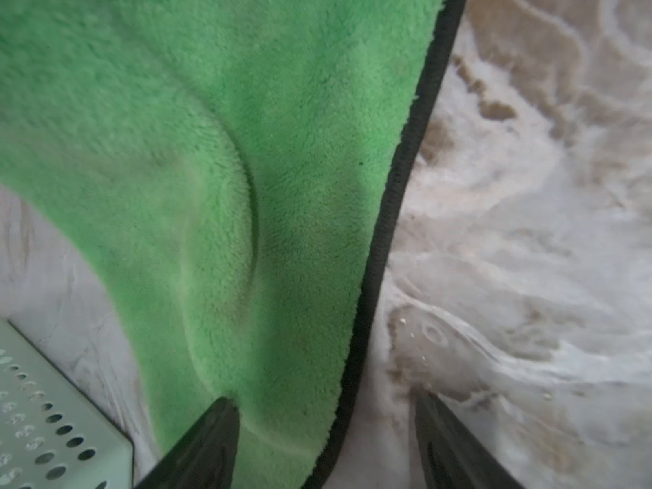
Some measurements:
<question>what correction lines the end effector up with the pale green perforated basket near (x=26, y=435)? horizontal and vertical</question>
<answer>19.9 cm to the left; 9.3 cm down</answer>
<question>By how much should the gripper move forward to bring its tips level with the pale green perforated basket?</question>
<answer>4.8 cm</answer>
